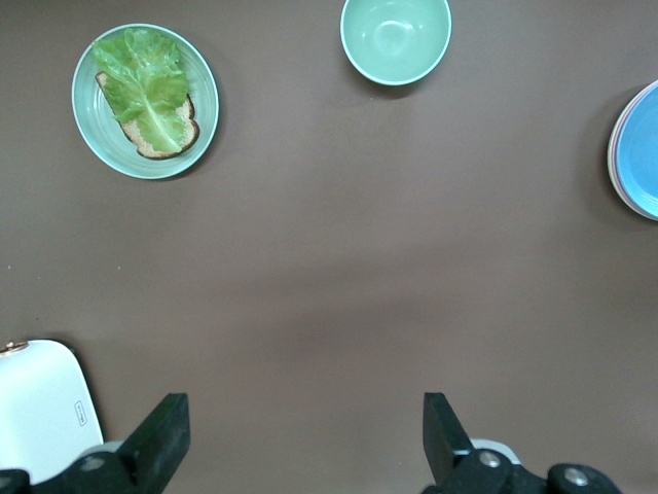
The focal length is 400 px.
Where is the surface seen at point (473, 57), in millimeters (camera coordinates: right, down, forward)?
(190, -262, 534)

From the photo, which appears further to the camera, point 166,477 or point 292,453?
point 292,453

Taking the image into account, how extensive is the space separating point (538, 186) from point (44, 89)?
711 mm

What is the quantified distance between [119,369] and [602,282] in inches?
29.54

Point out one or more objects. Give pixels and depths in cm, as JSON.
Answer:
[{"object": "blue plate", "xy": [638, 154], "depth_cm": 53.8}]

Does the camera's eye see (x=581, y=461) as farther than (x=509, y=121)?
Yes

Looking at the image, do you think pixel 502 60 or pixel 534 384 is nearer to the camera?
pixel 502 60

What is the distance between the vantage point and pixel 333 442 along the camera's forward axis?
0.638m

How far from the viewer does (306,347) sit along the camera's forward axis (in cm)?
61.0

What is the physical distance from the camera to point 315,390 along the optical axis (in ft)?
2.042

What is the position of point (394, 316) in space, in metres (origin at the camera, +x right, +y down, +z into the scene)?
(0.093, 0.097, 0.598)

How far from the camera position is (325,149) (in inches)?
22.02

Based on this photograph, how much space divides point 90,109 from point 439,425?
620mm

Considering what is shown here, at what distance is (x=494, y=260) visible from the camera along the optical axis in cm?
58.0

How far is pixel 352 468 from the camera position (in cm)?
64.5

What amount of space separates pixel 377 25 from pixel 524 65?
0.206m

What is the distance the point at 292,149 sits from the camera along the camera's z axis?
561 mm

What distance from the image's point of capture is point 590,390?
2.001ft
